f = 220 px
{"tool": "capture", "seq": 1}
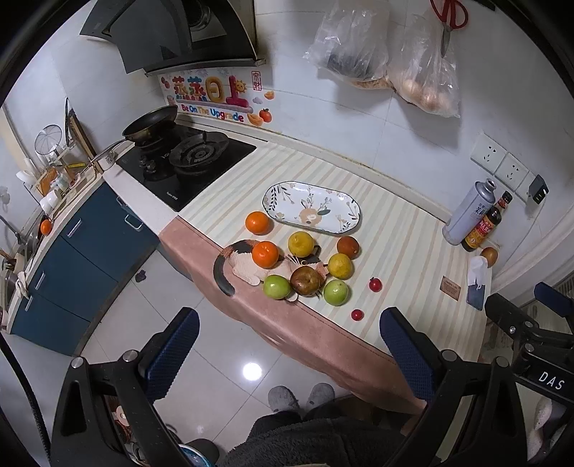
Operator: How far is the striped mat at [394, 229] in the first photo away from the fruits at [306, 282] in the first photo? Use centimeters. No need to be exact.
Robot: 32cm
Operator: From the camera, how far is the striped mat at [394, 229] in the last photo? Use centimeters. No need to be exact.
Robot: 58cm
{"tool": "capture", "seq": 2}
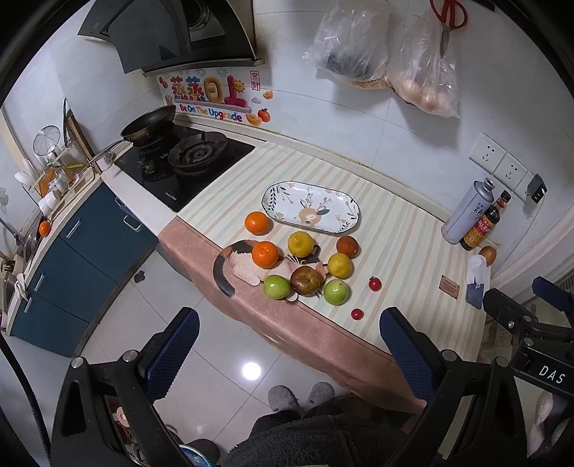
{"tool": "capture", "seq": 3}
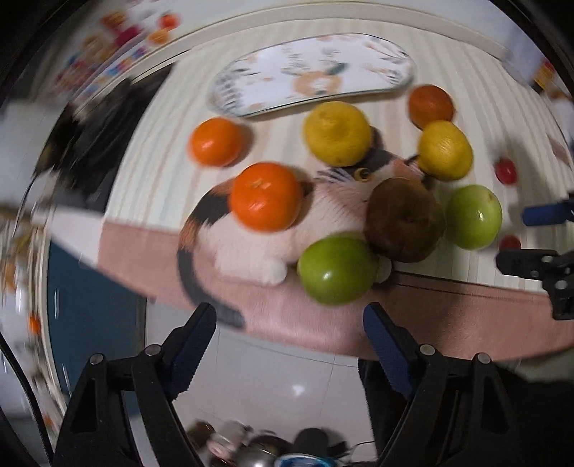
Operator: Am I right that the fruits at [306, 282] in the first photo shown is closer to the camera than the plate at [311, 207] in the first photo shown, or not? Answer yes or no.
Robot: yes
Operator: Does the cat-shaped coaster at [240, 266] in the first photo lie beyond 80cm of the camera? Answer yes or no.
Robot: no
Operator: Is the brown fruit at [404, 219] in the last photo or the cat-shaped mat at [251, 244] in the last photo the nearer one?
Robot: the brown fruit
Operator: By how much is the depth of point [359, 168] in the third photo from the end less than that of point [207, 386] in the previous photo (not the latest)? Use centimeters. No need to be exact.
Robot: 31cm
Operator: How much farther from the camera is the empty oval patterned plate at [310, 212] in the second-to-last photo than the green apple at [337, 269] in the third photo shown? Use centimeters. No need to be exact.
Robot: 47cm
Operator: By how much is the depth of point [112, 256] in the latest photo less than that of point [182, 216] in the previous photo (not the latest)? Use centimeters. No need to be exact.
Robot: 35cm
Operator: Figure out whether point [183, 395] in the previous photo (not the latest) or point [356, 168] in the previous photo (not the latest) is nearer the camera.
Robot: point [356, 168] in the previous photo (not the latest)
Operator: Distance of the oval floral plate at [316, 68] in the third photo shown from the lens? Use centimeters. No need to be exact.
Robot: 22cm
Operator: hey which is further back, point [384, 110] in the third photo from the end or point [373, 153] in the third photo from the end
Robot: point [373, 153] in the third photo from the end
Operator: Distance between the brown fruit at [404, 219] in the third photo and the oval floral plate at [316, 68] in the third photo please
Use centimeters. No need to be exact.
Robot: 24cm
